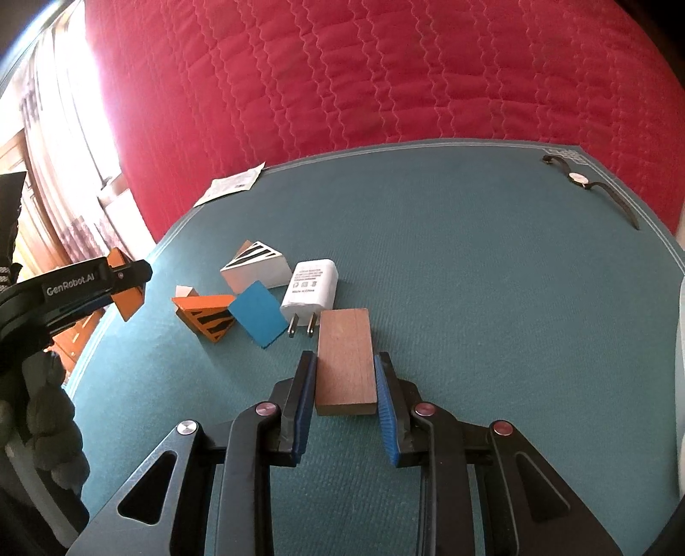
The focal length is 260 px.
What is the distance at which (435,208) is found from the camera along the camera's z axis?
23.6cm

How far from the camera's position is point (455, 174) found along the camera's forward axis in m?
0.28

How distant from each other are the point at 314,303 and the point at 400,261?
7.7cm

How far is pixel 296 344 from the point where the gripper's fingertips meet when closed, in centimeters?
4.8

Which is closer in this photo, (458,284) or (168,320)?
(458,284)

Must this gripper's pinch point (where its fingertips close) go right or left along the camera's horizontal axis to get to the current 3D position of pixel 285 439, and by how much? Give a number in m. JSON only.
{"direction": "left", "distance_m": 0.018}

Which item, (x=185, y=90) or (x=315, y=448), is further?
(x=185, y=90)

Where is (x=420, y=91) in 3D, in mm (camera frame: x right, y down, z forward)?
(129, -337, 342)

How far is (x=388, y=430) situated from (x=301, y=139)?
51.2cm

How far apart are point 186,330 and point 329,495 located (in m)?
0.18

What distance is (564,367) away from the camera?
10.3cm

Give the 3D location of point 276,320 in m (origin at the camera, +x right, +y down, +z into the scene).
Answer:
(-0.046, 0.021, 0.174)

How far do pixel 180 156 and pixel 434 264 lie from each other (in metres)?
0.66

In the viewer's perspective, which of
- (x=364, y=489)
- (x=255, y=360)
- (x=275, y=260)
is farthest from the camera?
(x=275, y=260)

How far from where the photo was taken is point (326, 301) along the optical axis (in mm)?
161

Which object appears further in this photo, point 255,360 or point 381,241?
point 381,241

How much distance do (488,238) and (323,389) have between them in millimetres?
172

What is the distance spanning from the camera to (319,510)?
0.09 m

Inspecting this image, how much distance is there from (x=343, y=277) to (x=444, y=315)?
0.263 feet

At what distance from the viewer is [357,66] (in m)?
0.33

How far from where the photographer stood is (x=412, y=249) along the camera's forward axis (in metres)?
0.20

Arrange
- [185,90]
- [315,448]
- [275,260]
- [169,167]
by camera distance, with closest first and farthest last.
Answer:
1. [315,448]
2. [275,260]
3. [185,90]
4. [169,167]

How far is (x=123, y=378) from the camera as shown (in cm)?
17.9

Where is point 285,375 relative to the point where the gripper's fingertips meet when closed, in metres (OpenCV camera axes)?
(-0.036, 0.015, 0.022)

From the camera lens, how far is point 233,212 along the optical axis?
0.36 m

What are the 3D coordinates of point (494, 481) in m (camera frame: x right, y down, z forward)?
(0.041, 0.052, 0.049)

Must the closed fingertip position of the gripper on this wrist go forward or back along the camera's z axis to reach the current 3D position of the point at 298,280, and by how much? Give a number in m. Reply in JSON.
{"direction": "forward", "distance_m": 0.046}
